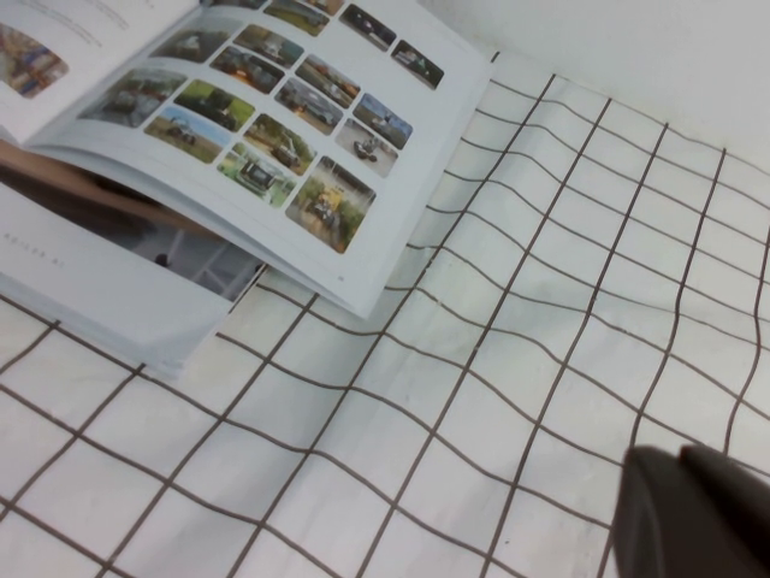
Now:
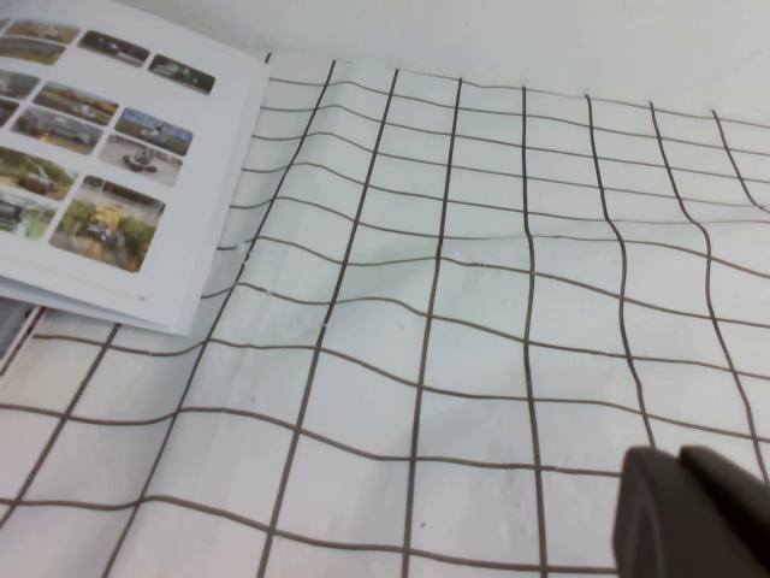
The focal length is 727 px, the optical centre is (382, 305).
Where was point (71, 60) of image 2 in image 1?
[331, 34]
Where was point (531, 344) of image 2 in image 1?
[643, 417]
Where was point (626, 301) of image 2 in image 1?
[742, 403]
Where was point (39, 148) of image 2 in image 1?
[292, 121]
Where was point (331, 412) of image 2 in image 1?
[462, 425]
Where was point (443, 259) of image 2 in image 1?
[592, 315]
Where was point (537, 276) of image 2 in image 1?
[670, 357]
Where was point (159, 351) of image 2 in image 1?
[342, 325]
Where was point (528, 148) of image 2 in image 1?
[707, 217]
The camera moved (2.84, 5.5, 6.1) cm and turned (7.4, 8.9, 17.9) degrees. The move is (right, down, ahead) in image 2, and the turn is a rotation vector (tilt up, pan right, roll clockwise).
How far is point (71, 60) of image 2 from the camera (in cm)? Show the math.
Match in image 1: (331, 34)
Lens distortion: small
Without the rotation = (331, 34) rotated by (-7.4, -8.9, -17.9) degrees = (154, 174)
Disparity in y = 174 − 60 = 114 px
Pixels from centre = 174 − 305 = -131 px
Depth = (focal length × move down − pixels from centre × move ahead) / disparity = (727 × 5.5 − (-131) × 6.1) / 114 = (3998.5 − (-799.1)) / 114 = 4797.6 / 114 = 42.1 cm
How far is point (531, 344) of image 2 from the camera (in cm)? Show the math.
Match in image 1: (643, 417)
Lens distortion: small
Without the rotation = (643, 417) rotated by (-7.4, -8.9, -17.9) degrees = (562, 439)
Disparity in y = 439 − 344 = 95 px
Pixels from centre = 439 − 305 = 134 px
Depth = (focal length × move down − pixels from centre × move ahead) / disparity = (727 × 5.5 − 134 × 6.1) / 95 = (3998.5 − 817.4) / 95 = 3181.1 / 95 = 33.5 cm
